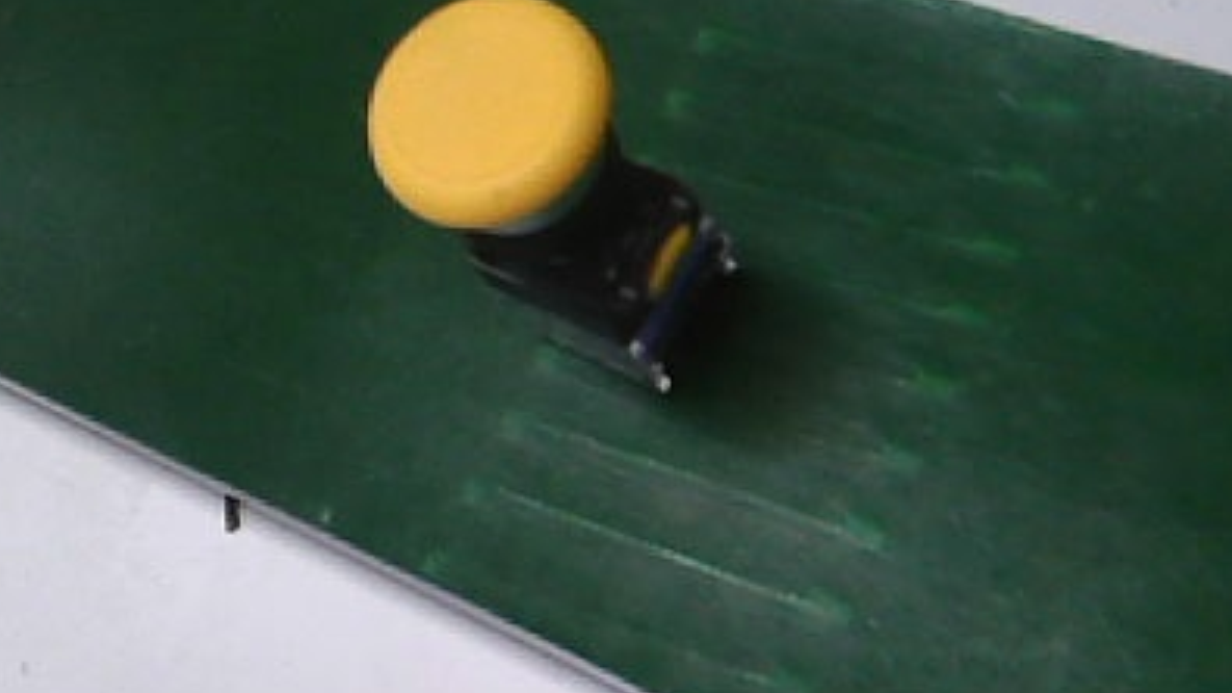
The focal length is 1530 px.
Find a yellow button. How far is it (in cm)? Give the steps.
Position in the image: (488, 113)
Opposite edges: (369, 110), (609, 110)
Size in the image = 609 - 369 = 240 px
True size ~ 3.7 cm
Depth = focal length * true size / size in the image = 1530 * 3.7 / 240 = 23.6 cm
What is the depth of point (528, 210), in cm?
22.5
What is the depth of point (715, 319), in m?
0.294
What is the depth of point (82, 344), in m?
0.330
